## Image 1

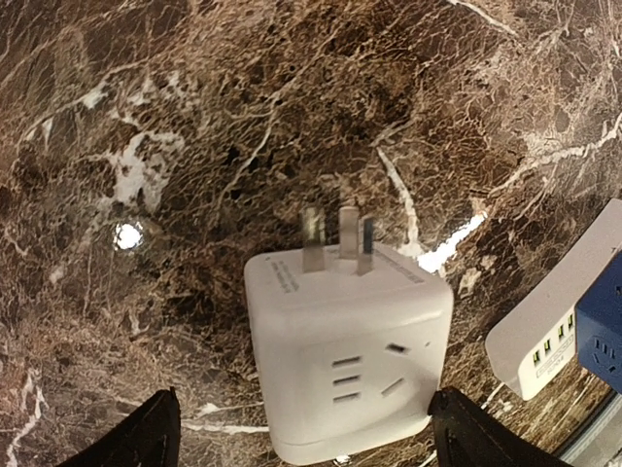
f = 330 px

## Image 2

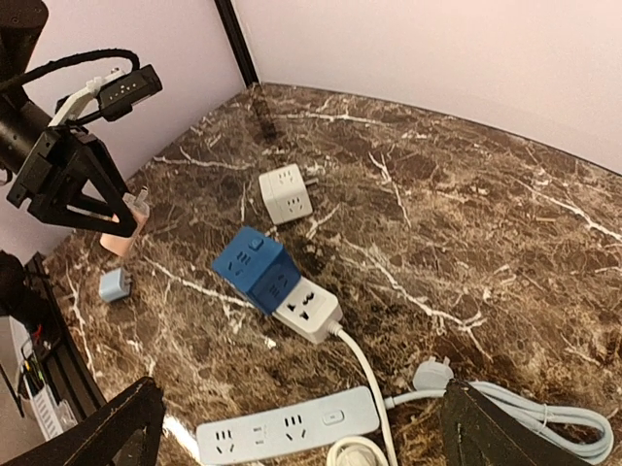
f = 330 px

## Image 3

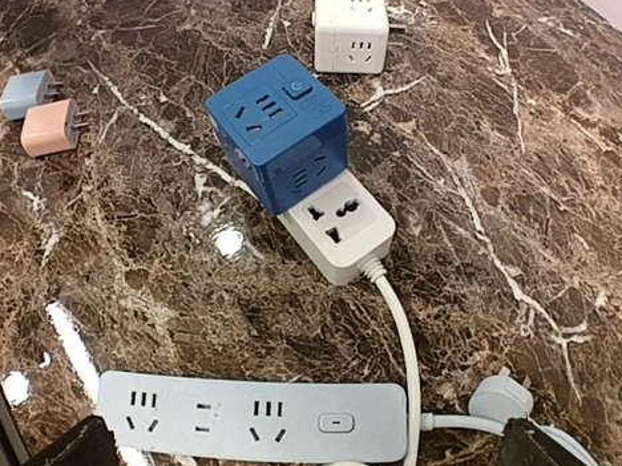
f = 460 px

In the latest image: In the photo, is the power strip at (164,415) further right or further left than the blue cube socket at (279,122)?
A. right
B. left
B. left

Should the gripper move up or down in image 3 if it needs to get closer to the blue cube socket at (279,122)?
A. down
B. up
B. up

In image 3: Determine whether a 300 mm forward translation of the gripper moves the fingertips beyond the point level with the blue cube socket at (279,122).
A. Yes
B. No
A. Yes

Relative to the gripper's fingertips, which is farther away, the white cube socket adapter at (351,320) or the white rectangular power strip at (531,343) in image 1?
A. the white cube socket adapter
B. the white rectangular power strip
B. the white rectangular power strip

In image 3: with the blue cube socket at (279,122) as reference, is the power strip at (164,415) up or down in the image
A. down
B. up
A. down

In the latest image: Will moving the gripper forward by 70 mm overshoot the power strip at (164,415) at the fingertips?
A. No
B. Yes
A. No

